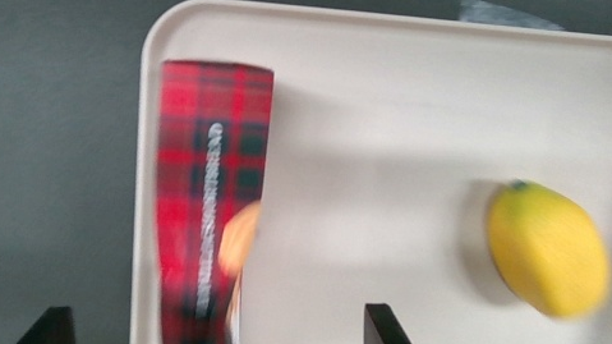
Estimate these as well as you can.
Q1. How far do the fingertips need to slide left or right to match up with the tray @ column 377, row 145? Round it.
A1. Right 0.09 meters.

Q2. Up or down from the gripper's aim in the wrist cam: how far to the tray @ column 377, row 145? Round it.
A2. Up 0.03 meters.

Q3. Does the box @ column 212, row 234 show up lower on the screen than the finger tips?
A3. No.

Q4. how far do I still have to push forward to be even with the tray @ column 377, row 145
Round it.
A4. 0.14 meters.

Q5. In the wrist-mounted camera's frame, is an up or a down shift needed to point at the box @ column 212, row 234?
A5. Up.

